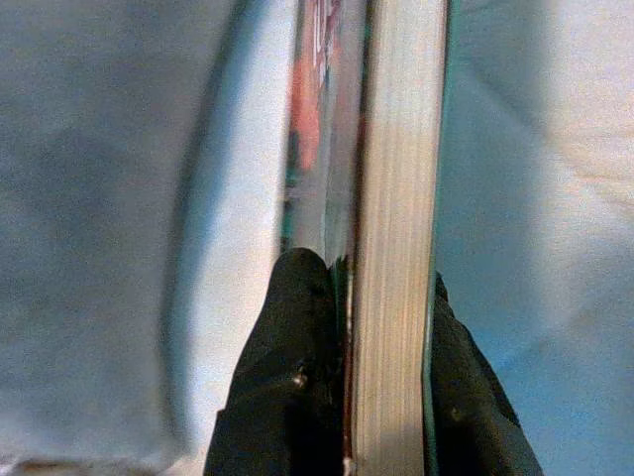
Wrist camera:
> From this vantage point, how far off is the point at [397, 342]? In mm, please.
It's about 63 mm away.
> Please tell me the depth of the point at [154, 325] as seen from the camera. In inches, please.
About 10 in.
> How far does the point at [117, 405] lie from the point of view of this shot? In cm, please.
It's roughly 23 cm from the lens.
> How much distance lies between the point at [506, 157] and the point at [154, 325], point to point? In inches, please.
About 8 in.
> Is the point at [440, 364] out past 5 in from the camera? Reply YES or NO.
NO.
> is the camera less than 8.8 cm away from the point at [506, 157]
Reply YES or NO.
NO.
